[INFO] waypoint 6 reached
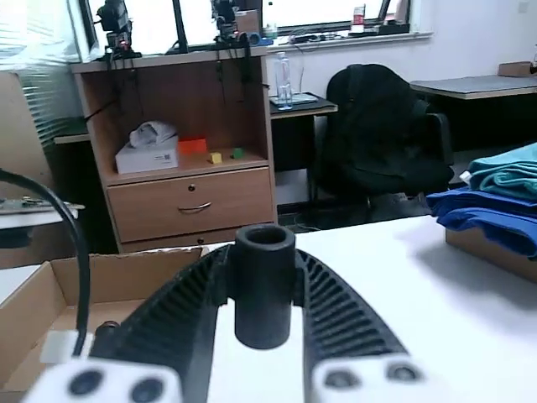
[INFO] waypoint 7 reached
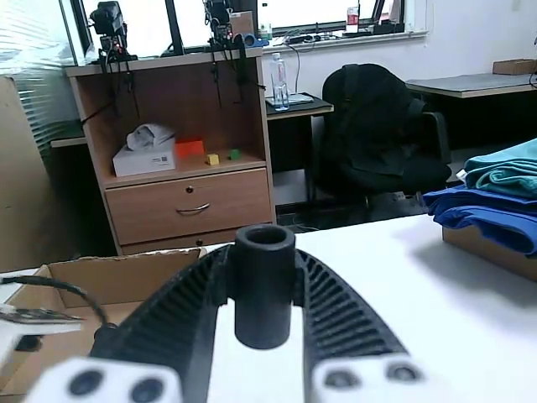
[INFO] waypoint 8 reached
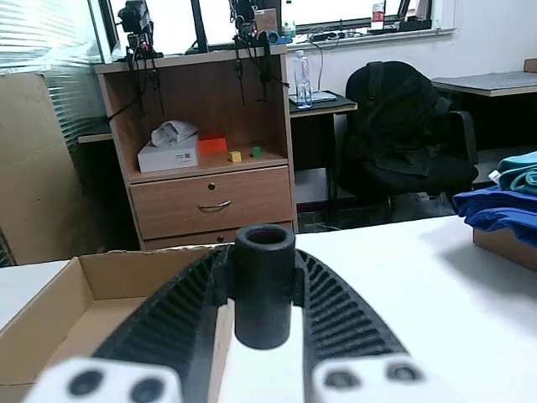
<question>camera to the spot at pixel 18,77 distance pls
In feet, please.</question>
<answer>3.0 ft</answer>
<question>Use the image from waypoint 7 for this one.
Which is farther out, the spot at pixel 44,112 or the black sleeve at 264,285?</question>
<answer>the spot at pixel 44,112</answer>
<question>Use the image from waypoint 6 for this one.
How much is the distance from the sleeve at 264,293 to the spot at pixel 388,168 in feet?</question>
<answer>4.1 ft</answer>
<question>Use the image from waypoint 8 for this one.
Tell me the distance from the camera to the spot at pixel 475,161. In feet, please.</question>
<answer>4.1 ft</answer>
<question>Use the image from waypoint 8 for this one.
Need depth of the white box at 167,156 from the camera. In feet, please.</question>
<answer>3.3 ft</answer>
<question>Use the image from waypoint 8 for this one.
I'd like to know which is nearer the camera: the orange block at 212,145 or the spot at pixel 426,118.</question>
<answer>the orange block at 212,145</answer>
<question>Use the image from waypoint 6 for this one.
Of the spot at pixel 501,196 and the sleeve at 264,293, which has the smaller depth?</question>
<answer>the sleeve at 264,293</answer>
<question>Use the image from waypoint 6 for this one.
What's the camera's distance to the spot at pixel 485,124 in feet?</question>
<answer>5.0 ft</answer>
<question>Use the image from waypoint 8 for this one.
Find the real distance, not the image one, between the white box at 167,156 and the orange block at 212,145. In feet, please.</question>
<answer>0.5 ft</answer>
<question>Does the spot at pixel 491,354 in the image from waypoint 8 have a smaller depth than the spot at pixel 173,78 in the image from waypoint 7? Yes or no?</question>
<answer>yes</answer>
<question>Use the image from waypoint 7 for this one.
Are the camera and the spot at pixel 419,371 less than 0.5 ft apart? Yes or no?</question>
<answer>yes</answer>
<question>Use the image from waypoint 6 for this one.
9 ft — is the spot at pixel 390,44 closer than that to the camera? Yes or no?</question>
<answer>yes</answer>
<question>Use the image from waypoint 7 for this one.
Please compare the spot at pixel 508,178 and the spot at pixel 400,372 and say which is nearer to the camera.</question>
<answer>the spot at pixel 400,372</answer>
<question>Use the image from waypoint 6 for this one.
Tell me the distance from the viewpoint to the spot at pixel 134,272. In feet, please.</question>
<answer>1.1 ft</answer>
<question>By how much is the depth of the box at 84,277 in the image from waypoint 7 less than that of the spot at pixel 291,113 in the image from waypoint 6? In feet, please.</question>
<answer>3.0 ft</answer>
